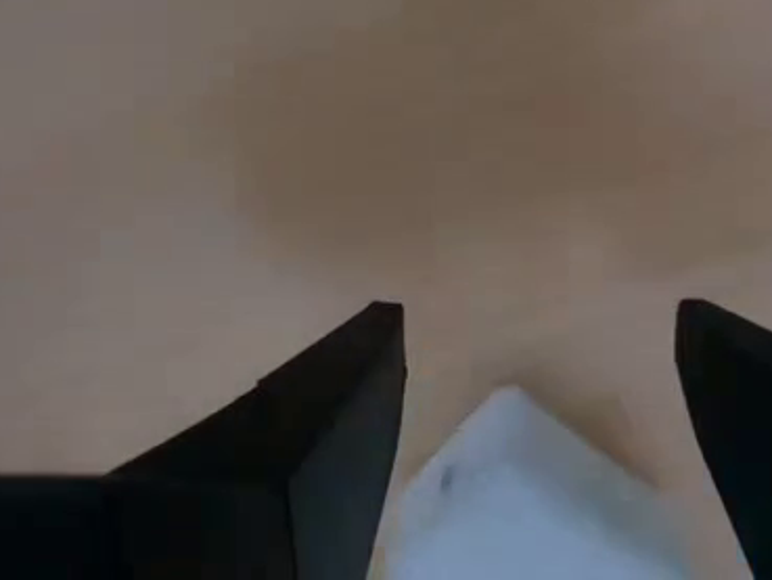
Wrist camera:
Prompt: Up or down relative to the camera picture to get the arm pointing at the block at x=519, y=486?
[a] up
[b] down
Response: [b]

